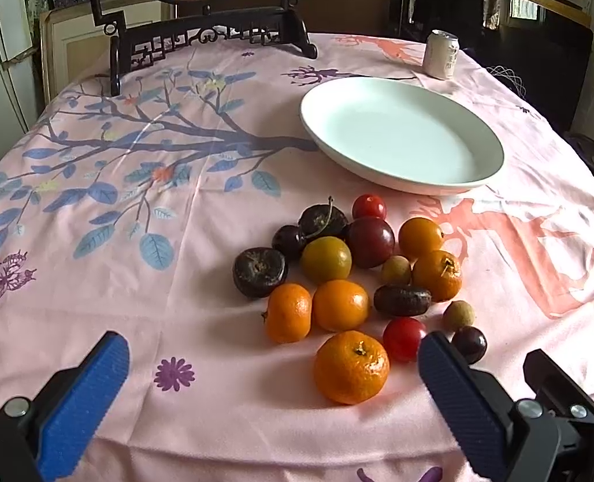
The depth at the point at <274, 351> is 22.9 cm.
The 3D distance between the point at <59, 158> and the point at <280, 123> comes to 29.2 cm.
From the look of it, the point at <43, 235> is 28.2 cm from the camera.
From the look of it, the point at <59, 158> is 37.6 cm from the camera.
From the lens, the point at <280, 123> is about 42.3 cm away.
